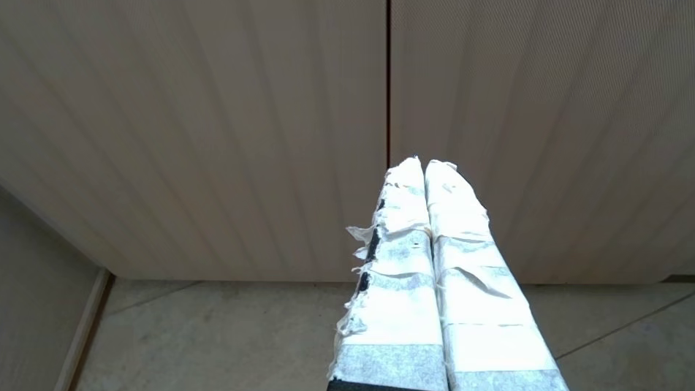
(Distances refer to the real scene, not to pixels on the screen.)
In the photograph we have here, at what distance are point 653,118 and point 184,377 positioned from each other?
69.0cm

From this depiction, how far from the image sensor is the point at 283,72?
0.38 m

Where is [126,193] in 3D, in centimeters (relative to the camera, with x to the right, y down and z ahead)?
(-24.4, -0.2, 54.9)

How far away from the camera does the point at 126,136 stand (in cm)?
46.2

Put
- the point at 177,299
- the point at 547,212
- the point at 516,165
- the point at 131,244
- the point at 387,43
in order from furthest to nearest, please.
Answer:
1. the point at 177,299
2. the point at 131,244
3. the point at 547,212
4. the point at 516,165
5. the point at 387,43

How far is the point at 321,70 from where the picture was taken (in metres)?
0.38

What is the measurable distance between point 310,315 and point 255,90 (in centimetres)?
45.3

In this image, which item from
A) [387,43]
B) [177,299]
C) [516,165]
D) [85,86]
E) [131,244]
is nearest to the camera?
[387,43]

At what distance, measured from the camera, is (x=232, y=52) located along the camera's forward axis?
14.52 inches

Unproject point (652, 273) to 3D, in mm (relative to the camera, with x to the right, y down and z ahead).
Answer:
(448, 115, 665)

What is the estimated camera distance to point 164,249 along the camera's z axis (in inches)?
26.17

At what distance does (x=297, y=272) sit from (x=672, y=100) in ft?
1.69

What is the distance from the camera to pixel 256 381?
709mm

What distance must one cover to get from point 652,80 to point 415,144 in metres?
0.20

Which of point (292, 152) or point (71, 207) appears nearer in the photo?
point (292, 152)

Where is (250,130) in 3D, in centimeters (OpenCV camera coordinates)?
(-8.8, -5.9, 44.4)

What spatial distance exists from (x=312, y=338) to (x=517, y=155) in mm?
444

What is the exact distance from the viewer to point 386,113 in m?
0.41

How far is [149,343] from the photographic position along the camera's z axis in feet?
2.47

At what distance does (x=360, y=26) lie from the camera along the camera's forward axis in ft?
1.12

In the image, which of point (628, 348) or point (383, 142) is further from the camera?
point (628, 348)

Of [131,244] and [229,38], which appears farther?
[131,244]

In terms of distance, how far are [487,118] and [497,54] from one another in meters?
0.07
